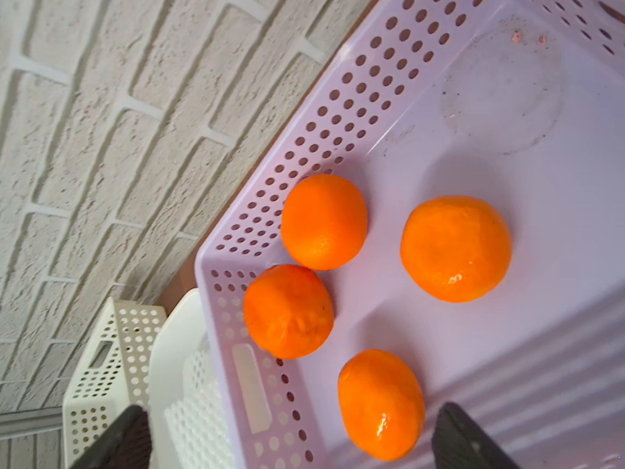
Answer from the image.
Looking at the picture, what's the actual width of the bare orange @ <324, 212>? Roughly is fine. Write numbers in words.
Three inches.
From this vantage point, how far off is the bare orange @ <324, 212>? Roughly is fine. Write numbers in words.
Eleven inches.
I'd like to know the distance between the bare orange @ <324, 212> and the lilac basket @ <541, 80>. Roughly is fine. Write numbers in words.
Six inches.
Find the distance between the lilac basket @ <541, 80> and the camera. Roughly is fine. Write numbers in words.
Nine inches.
